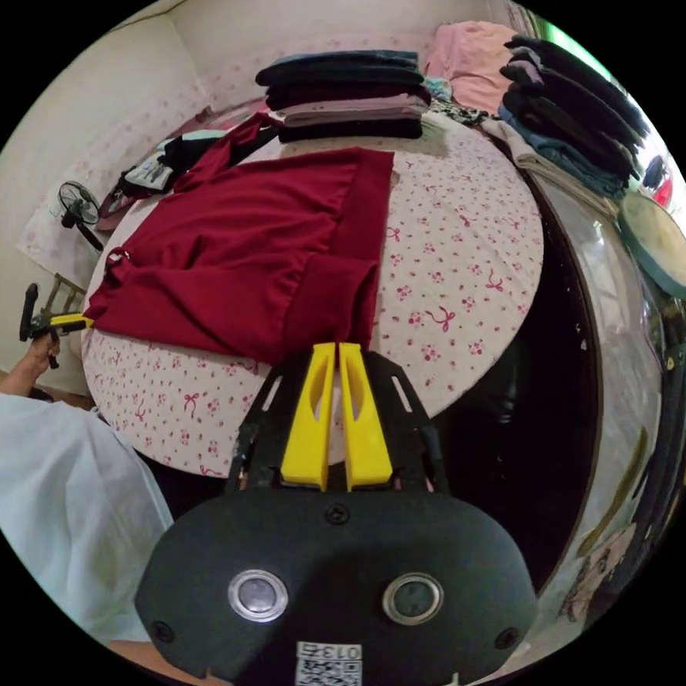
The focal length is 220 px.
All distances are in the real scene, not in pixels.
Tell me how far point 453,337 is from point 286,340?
0.574 ft

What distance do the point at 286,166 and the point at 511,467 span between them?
83.6 centimetres

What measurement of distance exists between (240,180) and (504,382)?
35.06 inches

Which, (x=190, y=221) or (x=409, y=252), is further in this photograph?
(x=190, y=221)

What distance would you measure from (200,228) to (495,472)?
0.858 m

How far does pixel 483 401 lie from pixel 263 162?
0.863 meters

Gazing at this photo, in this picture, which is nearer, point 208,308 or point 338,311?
point 338,311

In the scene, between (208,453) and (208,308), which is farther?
(208,308)

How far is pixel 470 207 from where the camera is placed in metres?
0.273

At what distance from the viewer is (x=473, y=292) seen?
22.7 cm

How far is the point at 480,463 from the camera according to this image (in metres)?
0.459

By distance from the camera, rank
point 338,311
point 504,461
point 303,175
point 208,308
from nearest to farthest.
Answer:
point 338,311 < point 208,308 < point 303,175 < point 504,461

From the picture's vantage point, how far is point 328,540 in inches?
1.48

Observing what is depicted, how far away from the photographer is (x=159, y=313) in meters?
0.263

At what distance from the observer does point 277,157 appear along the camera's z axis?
0.391 metres

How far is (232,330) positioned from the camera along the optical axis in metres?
0.231

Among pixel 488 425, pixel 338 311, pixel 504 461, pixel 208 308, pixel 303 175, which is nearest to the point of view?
pixel 338 311

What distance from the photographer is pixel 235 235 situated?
0.292m

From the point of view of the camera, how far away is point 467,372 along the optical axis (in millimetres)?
201

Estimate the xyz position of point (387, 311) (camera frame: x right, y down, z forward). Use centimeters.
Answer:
(4.8, -3.4, 23.1)

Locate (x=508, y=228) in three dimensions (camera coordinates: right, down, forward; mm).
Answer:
(260, -178, 253)

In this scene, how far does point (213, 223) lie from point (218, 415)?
0.336m

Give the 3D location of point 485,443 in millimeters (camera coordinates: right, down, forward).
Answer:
(402, 276, 490)
